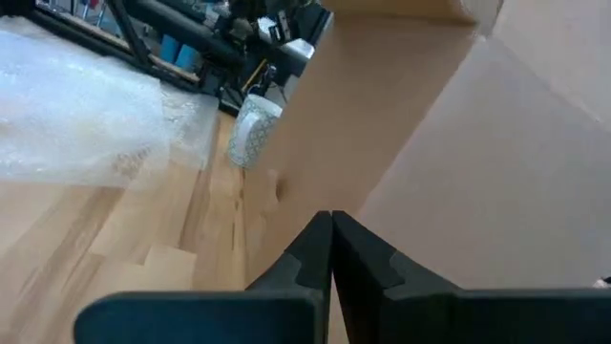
Q1. Should a stitched panorama frame go on the right or left edge to reveal more space on the mug's side of the gripper?
A1. left

Q2. From the camera's view, which way would the mug have to be slid to move it away from the gripper, right or left?
A2. left

